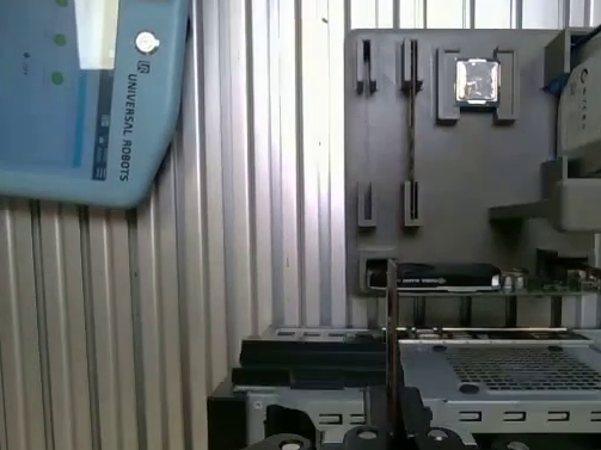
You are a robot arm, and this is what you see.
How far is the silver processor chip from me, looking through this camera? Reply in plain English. Around 36.7 cm.
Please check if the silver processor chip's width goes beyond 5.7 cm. No
